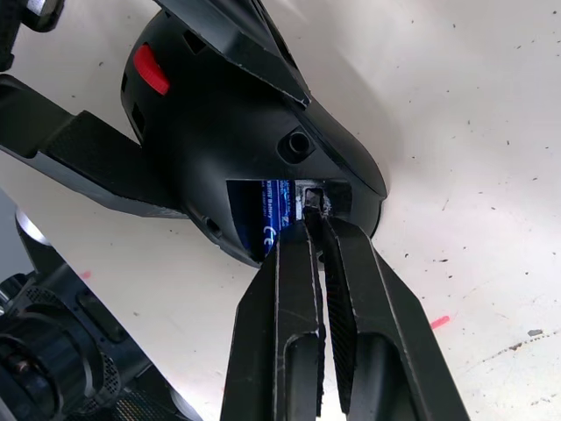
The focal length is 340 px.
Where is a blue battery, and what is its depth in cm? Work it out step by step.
Pixel: (279, 206)
Edges: (263, 217), (292, 217)
Apparent span = 292 - 263 = 29 px
Physical span ≈ 1.0 cm
Depth = focal length × physical span / apparent span = 340 × 1.0 / 29 = 11.7 cm
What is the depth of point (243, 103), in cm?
10.0
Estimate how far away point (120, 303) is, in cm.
18.6
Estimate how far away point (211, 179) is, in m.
0.108
